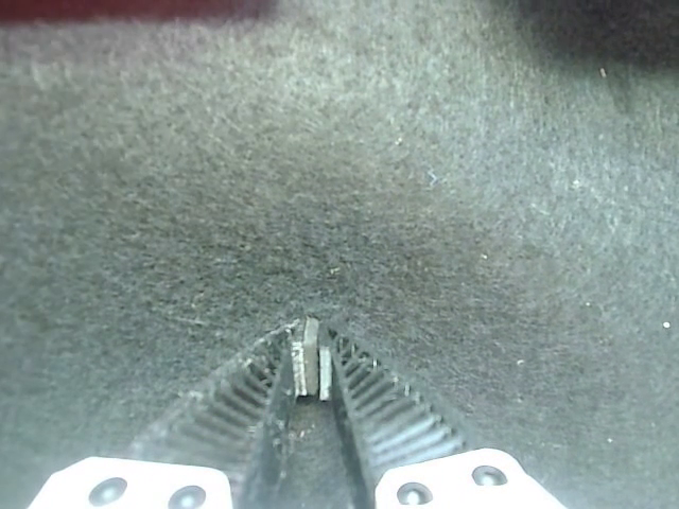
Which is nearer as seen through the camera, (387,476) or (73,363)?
(387,476)

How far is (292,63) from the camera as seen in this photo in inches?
5.27

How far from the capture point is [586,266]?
0.144 meters

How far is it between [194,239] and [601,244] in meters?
0.118

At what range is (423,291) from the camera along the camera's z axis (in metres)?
0.140

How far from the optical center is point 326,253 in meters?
0.137

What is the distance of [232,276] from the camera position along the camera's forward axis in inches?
5.27

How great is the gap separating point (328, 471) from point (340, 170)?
83 millimetres

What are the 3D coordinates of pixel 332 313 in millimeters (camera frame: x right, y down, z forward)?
(0, 19, 136)

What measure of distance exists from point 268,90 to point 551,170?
0.281ft

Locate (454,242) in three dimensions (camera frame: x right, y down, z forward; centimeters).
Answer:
(3.5, -0.1, 14.0)

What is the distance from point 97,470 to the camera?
0.260 ft

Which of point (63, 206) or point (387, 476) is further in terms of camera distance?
point (63, 206)

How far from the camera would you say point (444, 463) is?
0.083 meters

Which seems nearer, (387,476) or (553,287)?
(387,476)

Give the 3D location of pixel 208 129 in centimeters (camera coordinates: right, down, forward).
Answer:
(-3.4, -3.2, 13.2)

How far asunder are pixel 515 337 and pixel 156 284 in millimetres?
104

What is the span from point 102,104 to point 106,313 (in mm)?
55

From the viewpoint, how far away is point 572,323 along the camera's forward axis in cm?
14.4

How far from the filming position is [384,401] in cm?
10.1

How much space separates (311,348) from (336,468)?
0.036 metres
